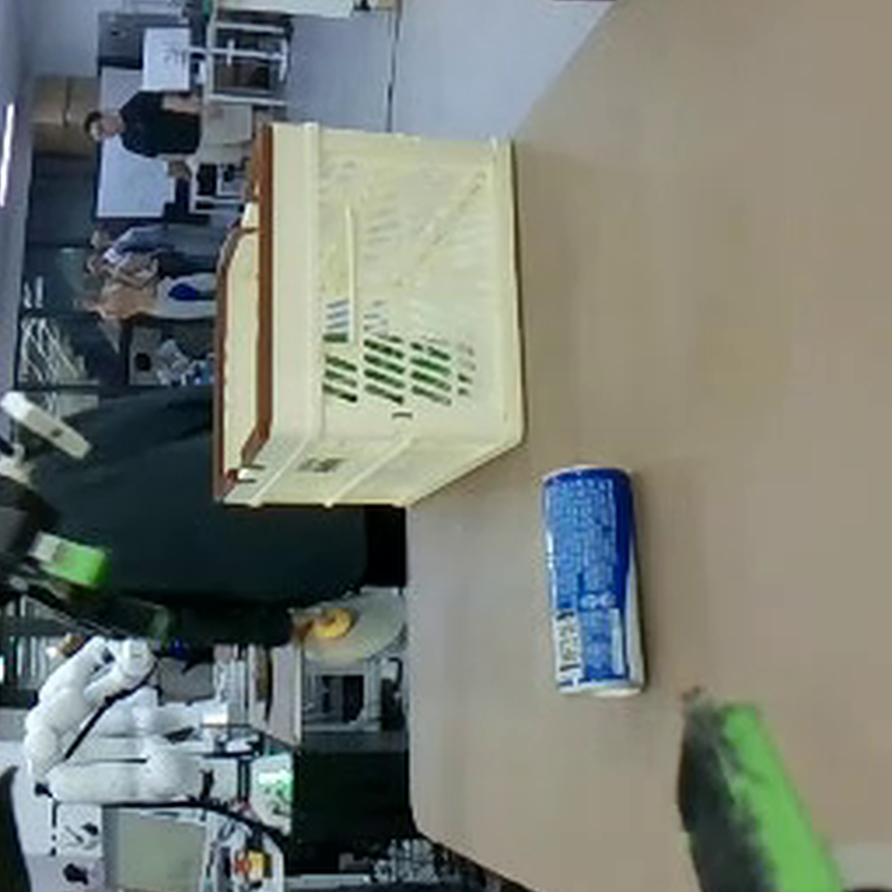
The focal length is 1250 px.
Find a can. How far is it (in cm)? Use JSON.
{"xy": [585, 498], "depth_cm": 74.1}
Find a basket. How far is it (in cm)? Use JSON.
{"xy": [369, 278], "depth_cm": 95.2}
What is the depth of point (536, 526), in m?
0.93
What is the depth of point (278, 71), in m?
4.87
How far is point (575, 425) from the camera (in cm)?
86.4
